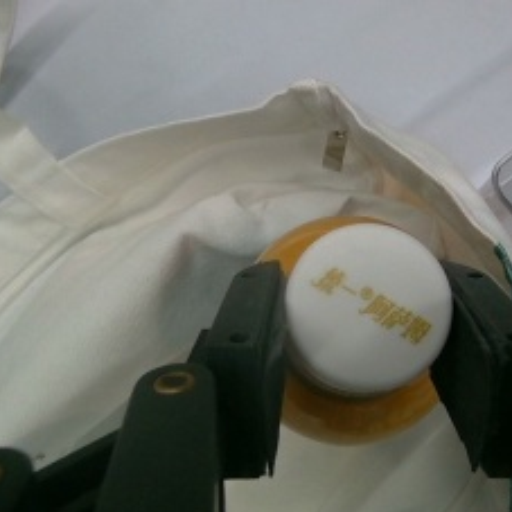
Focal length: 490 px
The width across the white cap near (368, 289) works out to 3.0 centimetres.
